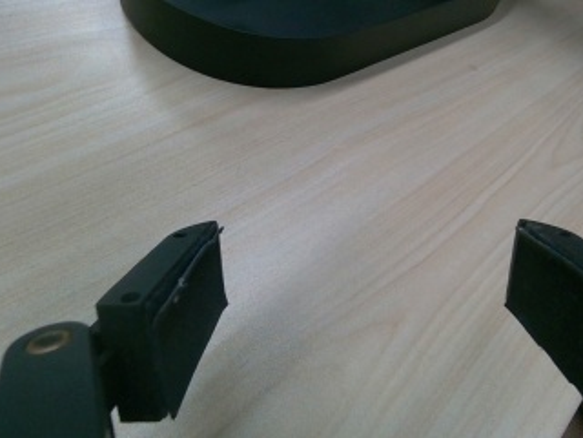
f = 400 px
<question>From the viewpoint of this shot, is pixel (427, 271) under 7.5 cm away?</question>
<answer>nope</answer>
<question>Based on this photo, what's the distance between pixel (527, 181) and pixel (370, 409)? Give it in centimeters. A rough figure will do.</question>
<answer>15 cm</answer>
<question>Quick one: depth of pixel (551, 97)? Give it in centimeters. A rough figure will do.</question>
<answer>24 cm</answer>
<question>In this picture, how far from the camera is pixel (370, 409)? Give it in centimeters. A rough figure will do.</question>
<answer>13 cm</answer>
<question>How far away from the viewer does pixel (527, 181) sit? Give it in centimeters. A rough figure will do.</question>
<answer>20 cm</answer>
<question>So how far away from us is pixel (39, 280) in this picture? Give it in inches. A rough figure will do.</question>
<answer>5 in</answer>
